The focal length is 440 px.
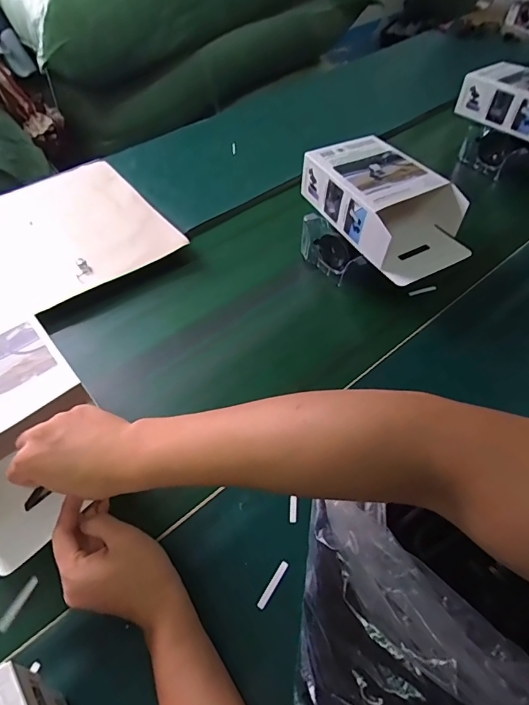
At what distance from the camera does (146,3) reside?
1314 millimetres

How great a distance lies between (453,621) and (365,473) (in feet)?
0.41

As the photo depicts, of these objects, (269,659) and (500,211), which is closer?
(269,659)

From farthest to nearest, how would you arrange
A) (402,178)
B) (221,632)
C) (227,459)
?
(402,178)
(221,632)
(227,459)

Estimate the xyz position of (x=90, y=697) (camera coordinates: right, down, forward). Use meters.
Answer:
(-0.145, 0.287, 0.362)

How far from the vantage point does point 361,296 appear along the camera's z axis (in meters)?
0.67

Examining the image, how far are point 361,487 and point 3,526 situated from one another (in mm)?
333

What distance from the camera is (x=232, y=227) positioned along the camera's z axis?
74.7cm

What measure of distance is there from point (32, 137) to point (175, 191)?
0.75 metres

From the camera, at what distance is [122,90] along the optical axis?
4.943ft

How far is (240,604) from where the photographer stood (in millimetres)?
423

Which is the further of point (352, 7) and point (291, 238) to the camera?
point (352, 7)

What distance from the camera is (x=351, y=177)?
2.055 feet

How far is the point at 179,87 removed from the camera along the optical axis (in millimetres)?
1682

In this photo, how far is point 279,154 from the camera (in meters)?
0.94

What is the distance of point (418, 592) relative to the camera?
295 millimetres

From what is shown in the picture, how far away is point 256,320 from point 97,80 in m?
1.13

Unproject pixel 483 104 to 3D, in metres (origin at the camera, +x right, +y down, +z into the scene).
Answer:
(0.428, -0.486, 0.851)

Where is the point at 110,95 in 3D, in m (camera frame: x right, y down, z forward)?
(-0.528, -0.879, 1.491)

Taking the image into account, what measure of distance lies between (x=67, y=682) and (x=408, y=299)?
0.60 meters

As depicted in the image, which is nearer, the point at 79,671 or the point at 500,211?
the point at 79,671

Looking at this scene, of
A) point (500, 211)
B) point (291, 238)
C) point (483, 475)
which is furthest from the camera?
point (500, 211)

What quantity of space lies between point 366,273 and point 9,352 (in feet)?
1.57
